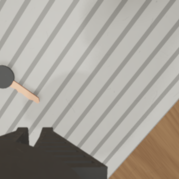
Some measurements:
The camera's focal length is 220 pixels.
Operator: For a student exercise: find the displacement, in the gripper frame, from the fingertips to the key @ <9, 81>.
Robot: Left by 39 millimetres / up by 18 millimetres / forward by 80 millimetres.
